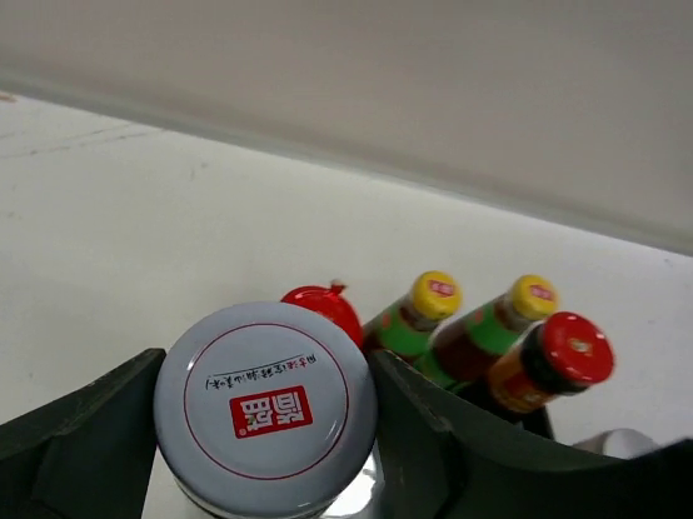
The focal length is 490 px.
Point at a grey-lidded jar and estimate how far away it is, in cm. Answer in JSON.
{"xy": [265, 394], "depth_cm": 13.1}
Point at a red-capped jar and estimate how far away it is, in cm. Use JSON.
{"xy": [563, 357], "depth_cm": 39.1}
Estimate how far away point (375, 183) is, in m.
0.644
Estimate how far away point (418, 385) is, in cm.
10.9
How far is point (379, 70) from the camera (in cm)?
55.5
